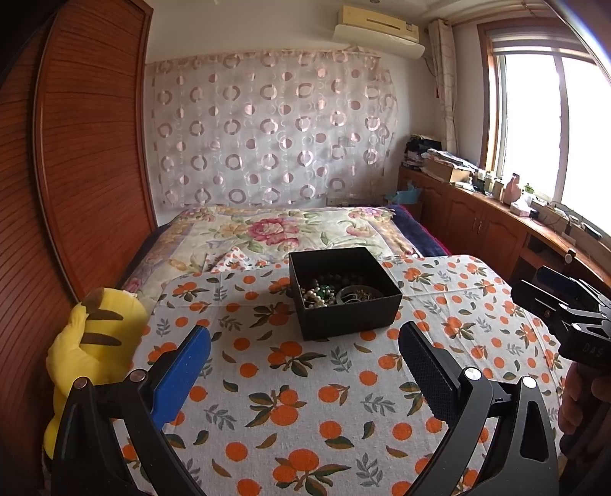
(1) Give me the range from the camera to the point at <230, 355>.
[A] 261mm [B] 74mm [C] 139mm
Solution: A
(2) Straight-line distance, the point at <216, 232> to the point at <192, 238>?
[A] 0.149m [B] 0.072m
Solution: A
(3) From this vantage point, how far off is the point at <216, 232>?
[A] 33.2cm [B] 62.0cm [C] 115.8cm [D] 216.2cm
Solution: C
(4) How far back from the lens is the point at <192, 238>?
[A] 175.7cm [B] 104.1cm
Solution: B
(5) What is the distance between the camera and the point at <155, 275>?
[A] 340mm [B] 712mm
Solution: B
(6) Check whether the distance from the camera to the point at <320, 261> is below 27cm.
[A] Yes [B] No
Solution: B
